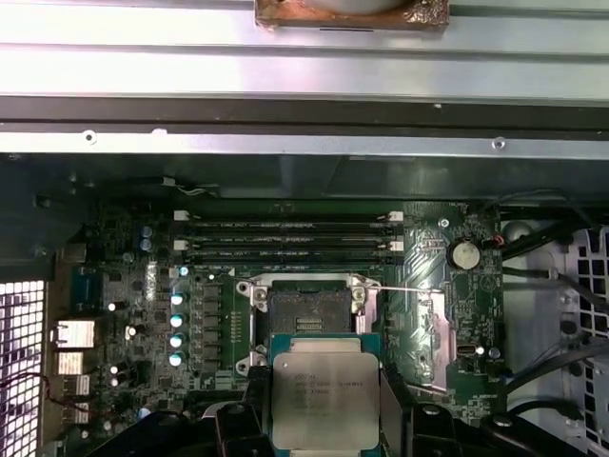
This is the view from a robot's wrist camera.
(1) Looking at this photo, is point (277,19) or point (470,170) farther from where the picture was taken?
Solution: Point (277,19).
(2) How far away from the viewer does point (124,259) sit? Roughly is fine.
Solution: 10 in.
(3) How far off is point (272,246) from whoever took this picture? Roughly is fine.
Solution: 11 in.
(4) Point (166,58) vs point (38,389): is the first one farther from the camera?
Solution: Yes.
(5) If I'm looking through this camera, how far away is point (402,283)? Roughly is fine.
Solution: 11 in.
